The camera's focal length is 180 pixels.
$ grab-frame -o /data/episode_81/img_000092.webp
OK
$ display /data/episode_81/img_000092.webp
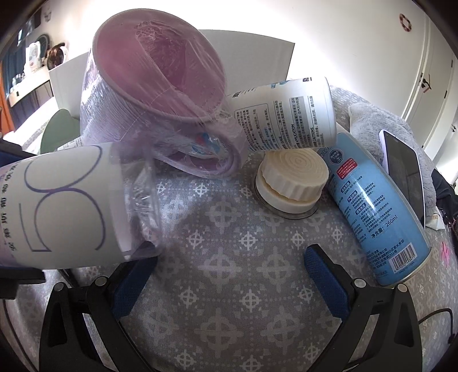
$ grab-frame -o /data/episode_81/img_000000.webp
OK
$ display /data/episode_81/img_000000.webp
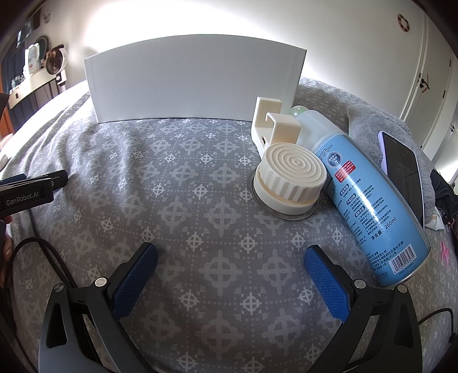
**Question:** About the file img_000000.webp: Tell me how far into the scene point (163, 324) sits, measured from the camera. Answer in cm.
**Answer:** 6.8

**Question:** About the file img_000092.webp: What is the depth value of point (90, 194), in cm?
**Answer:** 5.2

